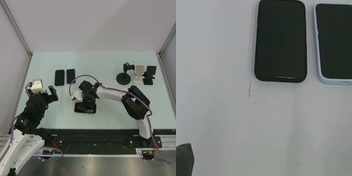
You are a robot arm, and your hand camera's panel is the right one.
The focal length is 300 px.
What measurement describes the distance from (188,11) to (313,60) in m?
0.209

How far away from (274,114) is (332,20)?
0.185 metres

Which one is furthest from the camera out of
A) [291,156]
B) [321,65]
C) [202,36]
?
[202,36]

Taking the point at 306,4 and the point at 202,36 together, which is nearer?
the point at 202,36

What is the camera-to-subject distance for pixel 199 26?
475 mm

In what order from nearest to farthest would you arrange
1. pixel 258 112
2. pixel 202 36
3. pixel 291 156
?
1. pixel 291 156
2. pixel 258 112
3. pixel 202 36

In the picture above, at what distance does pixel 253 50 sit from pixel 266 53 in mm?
24

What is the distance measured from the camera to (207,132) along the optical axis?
0.392 metres

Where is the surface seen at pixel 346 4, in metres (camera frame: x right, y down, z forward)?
(0.139, -0.141, 0.512)

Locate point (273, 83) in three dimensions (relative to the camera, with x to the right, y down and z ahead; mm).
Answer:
(14, -6, 431)

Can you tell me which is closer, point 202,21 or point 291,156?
point 291,156

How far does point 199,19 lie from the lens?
480 millimetres

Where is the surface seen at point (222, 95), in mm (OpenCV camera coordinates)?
(-55, 11, 418)

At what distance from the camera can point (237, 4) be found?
19.66 inches

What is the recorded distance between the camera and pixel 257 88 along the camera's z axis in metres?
0.426

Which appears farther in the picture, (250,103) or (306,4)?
(306,4)

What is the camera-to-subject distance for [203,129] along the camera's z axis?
394 millimetres

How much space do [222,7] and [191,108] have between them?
180 mm

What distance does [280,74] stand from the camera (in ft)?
1.400

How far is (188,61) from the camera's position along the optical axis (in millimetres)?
443

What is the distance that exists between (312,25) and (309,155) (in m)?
0.212

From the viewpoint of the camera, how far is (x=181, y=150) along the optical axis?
0.134 meters

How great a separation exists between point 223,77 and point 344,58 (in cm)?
17.8
